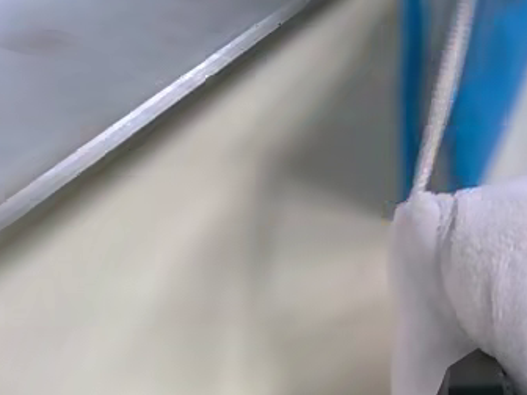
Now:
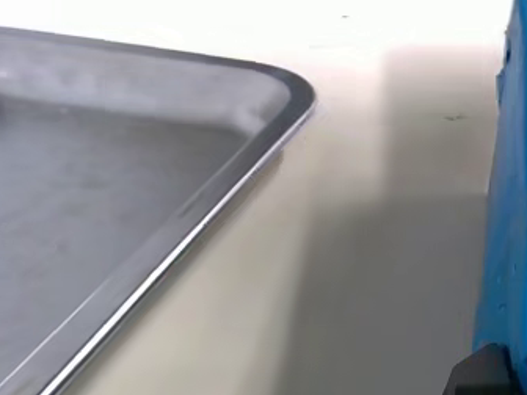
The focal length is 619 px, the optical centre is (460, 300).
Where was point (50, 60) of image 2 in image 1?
out of view
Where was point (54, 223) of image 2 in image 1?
[161, 24]
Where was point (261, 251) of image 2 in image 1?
[321, 56]
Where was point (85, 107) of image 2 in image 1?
out of view
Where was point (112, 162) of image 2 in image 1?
out of view
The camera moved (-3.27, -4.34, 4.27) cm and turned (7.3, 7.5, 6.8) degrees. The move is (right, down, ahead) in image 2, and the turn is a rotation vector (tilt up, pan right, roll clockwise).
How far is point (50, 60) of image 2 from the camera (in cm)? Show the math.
In image 1: out of view, so can't triangulate
Estimated depth ≈ 30.0 cm
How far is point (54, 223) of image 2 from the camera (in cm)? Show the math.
In image 1: (161, 24)
Lens distortion: too large to triangulate
Estimated depth ≈ 22.8 cm
